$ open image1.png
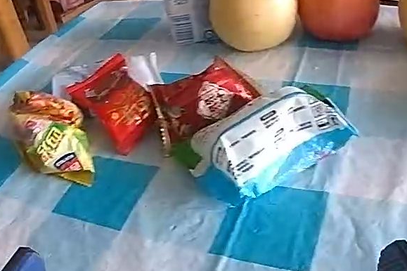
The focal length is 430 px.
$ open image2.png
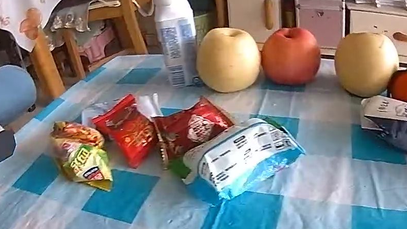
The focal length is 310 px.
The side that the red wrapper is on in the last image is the left.
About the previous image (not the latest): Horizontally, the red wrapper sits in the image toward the left.
